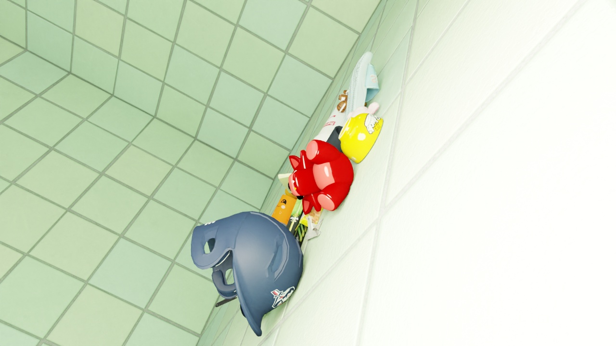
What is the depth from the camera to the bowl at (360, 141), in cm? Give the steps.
Edges: (374, 114), (351, 160)
Actual size across the view ~ 11.8 cm
Size in pixels = sqrt((374 - 351)**2 + (160 - 114)**2) = 51 px
Focal length ~ 440 px
Distance from the camera = focal length * actual size / size in pixels = 440 * 11.8 / 51 = 101.8 cm
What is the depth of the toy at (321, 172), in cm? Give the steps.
Edges: (318, 140), (318, 211)
Actual size across the view ~ 16.2 cm
Size in pixels = 211 - 140 = 71 px
Distance from the camera = focal length * actual size / size in pixels = 440 * 16.2 / 71 = 100.4 cm
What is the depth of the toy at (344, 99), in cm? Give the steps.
Edges: (343, 90), (365, 105)
Actual size across the view ~ 8.1 cm
Size in pixels = sqrt((365 - 343)**2 + (105 - 90)**2) = 27 px
Distance from the camera = focal length * actual size / size in pixels = 440 * 8.1 / 27 = 132.0 cm
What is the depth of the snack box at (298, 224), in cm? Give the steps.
Edges: (296, 199), (301, 244)
Actual size across the view ~ 12.2 cm
Size in pixels = sqrt((301 - 296)**2 + (244 - 199)**2) = 45 px
Distance from the camera = focal length * actual size / size in pixels = 440 * 12.2 / 45 = 119.3 cm
